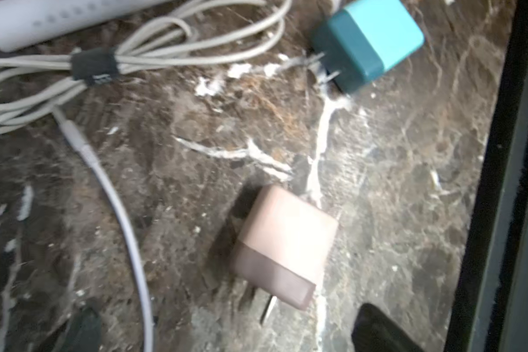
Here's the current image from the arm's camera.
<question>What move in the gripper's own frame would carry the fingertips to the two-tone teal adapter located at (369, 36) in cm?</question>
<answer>8.0 centimeters right; 6.6 centimeters up; 10.7 centimeters forward.</answer>
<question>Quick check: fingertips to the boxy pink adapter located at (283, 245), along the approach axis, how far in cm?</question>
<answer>4.6 centimeters.</answer>
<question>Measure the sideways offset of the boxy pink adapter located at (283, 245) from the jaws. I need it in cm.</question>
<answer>3.0 centimeters right.</answer>
